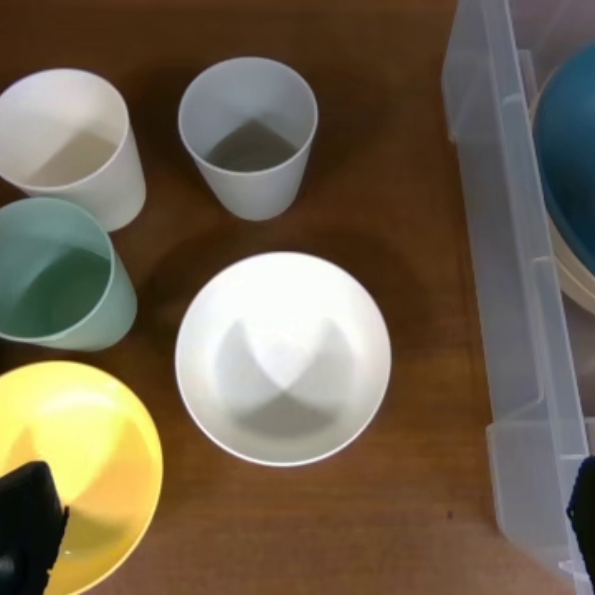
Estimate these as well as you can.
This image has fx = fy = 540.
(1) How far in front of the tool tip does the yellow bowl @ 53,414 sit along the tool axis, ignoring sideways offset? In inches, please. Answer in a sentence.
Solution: In the gripper's forward direction, the gap from the tips to the yellow bowl @ 53,414 measures 7.4 in.
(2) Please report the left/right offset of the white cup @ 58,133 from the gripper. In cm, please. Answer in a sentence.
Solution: Taken left-right from the claw, the white cup @ 58,133 is located 16.5 cm to the left.
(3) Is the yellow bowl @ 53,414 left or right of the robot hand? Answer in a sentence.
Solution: To center on the yellow bowl @ 53,414, the arm must translate left.
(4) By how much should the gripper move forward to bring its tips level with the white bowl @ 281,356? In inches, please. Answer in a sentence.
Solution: Counting only the direction the gripper points, the white bowl @ 281,356 is ahead of the jaw tips by 8.7 in.
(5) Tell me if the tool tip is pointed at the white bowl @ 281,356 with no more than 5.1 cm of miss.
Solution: No
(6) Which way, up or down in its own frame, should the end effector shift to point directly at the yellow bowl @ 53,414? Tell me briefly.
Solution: Move the gripper down.
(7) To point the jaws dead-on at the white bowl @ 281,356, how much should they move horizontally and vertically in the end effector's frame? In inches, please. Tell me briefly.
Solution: Shift 1.0 in to the left and 4.4 in down.
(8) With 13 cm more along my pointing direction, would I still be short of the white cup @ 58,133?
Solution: Yes
